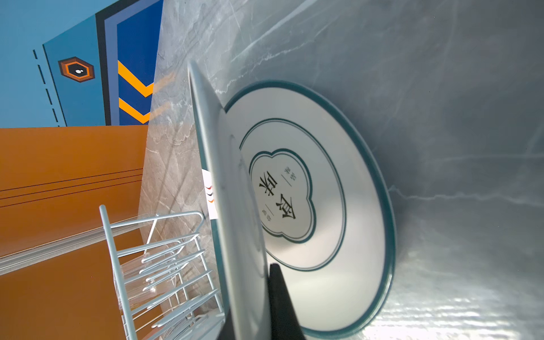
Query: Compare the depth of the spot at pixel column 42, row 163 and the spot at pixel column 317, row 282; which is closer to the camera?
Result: The spot at pixel column 317, row 282
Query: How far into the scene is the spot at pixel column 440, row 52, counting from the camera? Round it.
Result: 8 cm
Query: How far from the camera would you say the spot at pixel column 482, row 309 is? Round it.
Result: 8 cm
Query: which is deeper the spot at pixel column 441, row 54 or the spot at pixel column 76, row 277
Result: The spot at pixel column 76, row 277
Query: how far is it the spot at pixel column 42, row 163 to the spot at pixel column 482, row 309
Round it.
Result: 71 cm
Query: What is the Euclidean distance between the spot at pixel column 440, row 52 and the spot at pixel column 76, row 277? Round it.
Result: 110 cm
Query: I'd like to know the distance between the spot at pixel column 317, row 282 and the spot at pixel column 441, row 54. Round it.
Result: 14 cm
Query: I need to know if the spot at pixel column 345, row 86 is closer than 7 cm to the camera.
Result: No
